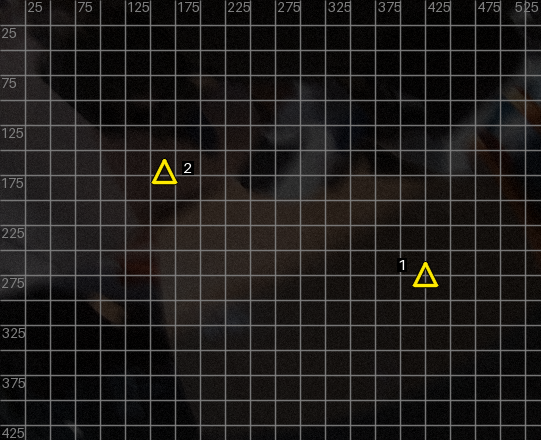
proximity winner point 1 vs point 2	Point 1
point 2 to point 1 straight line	27.2 centimeters
